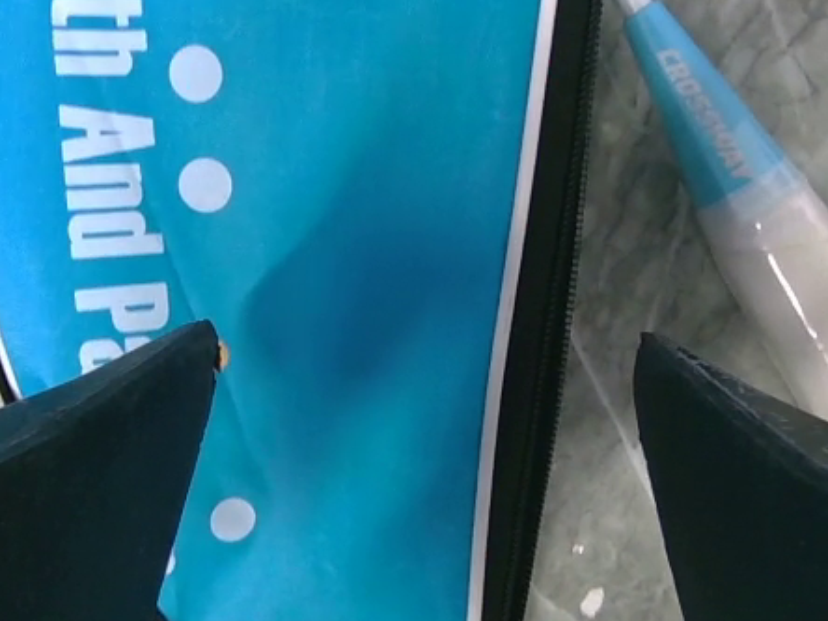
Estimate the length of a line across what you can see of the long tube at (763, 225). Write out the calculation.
Real size ≈ 2.4 cm
Endpoints: (712, 254), (816, 195)
Size in pixels = √((816 − 712)² + (254 − 195)²) = 120 px
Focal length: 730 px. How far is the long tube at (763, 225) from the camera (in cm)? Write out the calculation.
Depth = focal length × real size / size in pixels = 730 × 2.4 / 120 = 14.6 cm
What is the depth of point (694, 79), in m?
0.154
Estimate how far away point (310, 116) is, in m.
0.155
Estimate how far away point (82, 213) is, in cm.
15.7
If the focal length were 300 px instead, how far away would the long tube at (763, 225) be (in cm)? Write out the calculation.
Depth = focal length × real size / size in pixels = 300 × 2.4 / 120 = 6.0 cm
